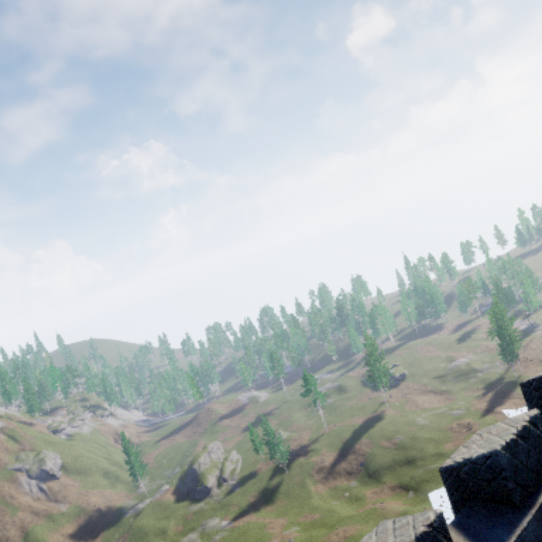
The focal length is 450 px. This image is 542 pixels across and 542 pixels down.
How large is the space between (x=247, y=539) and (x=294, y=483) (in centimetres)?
1436

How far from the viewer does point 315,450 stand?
259 feet

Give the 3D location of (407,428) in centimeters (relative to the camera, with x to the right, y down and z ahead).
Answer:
(2263, 2683, 7657)

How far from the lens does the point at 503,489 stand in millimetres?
6774

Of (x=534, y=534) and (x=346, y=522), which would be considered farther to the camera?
(x=346, y=522)

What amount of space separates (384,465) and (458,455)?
228 ft

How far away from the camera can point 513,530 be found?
20.6 ft

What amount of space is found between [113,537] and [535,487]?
270 ft

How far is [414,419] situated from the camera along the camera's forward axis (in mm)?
79339

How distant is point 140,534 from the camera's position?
68262 millimetres

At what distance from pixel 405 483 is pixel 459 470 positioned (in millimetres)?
65546

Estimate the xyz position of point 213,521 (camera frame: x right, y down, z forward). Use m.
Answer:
(-8.92, 38.39, 67.04)

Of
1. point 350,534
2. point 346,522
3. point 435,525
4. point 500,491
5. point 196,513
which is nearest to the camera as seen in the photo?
point 435,525

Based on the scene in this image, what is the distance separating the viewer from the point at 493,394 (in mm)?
78238

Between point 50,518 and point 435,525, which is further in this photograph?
point 50,518

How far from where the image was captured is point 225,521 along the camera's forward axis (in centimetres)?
6573

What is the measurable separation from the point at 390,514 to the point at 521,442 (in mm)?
56676

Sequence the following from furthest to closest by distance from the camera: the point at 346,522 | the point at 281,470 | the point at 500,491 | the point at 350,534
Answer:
the point at 281,470 → the point at 346,522 → the point at 350,534 → the point at 500,491

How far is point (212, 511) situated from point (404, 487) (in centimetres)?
2982

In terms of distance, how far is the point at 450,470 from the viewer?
742cm

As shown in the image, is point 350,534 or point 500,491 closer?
point 500,491

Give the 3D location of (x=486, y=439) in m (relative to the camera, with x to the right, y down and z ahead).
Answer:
(3.48, 2.78, 7.48)

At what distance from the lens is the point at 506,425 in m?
7.57
